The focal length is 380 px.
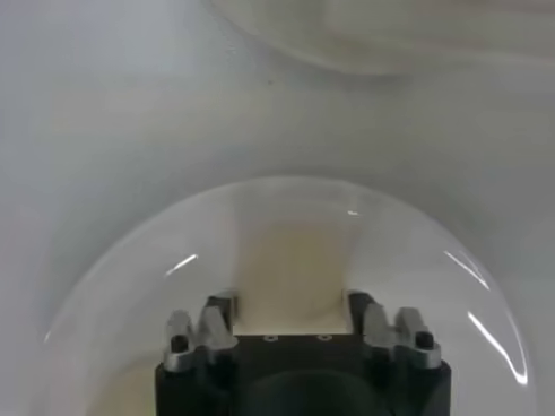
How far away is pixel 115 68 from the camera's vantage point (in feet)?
0.767

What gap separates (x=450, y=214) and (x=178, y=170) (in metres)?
0.182

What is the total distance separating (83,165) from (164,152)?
0.168 ft

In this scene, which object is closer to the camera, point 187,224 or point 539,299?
point 187,224

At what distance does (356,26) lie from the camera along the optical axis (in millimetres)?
245

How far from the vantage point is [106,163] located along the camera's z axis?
9.19 inches

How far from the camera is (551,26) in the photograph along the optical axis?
256 mm

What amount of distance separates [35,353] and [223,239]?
13.9 centimetres

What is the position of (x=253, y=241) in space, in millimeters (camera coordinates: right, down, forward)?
(-15, 20, 228)

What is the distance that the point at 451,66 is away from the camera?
9.89 inches

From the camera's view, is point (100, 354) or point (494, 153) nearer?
point (100, 354)

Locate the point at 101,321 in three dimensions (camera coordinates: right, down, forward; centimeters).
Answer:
(-10.6, 6.8, 22.2)

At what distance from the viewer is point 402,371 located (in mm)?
143

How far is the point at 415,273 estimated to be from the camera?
9.29 inches

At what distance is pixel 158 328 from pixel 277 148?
0.135m

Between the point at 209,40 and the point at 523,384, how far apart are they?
0.303 metres

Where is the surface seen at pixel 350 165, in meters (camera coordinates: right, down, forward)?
(0.048, -0.028, 0.246)

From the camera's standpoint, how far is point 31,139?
23.0cm

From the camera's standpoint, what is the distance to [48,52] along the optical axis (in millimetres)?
231

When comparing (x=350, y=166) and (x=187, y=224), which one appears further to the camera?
(x=350, y=166)

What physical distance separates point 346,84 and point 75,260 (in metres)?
0.206
